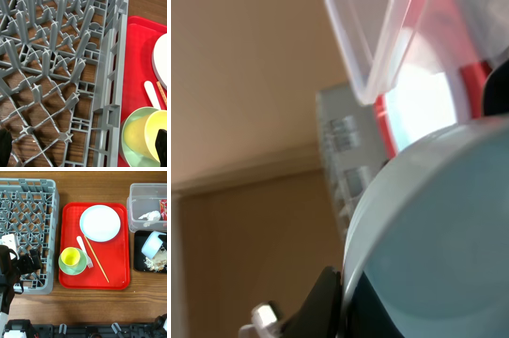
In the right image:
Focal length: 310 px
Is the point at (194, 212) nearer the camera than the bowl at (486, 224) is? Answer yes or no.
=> No
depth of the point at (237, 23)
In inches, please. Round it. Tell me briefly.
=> The distance between the lens and the point at (237, 23) is 21 in.
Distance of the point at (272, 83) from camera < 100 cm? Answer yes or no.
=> Yes
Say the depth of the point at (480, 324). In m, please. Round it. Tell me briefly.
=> In camera coordinates, the point at (480, 324) has a depth of 0.14 m.
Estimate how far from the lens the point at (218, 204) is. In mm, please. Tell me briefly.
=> The estimated depth of the point at (218, 204) from the camera is 1277 mm.
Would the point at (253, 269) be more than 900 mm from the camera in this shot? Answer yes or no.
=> Yes
